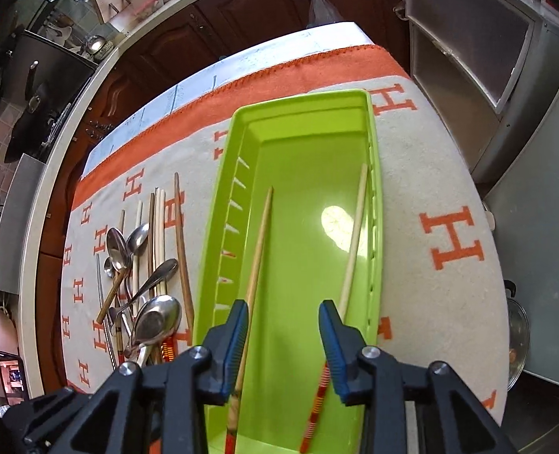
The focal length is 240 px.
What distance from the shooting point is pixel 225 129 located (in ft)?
0.870

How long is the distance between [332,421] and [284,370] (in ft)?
0.188

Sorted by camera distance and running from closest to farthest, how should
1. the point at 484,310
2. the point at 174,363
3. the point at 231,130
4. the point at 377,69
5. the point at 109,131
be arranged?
the point at 174,363 → the point at 484,310 → the point at 231,130 → the point at 377,69 → the point at 109,131

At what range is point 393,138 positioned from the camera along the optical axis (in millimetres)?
189

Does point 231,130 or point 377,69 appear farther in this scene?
point 377,69

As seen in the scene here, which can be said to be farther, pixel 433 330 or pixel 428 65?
pixel 428 65

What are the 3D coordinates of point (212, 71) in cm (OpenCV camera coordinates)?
(-11.4, -26.8, 34.1)

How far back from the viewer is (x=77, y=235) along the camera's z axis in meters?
0.359

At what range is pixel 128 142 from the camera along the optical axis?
363 millimetres

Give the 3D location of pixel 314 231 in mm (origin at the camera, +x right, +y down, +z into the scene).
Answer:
(28, 3, 187)

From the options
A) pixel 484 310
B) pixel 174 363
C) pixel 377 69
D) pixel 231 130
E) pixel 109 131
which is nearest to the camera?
pixel 174 363

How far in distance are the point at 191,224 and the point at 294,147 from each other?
128 mm

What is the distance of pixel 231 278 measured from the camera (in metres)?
0.185

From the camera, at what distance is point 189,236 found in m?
0.234

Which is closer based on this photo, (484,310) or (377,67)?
(484,310)

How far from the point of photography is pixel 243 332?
101mm

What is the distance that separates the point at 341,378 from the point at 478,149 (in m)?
0.797

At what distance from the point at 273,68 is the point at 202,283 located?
28.2 centimetres

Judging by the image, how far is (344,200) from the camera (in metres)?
0.186

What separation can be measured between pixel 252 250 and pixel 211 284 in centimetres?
4.9

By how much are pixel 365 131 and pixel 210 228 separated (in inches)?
6.09

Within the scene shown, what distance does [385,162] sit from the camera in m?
0.185

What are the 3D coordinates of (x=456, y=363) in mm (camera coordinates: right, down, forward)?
(128, 96, 117)
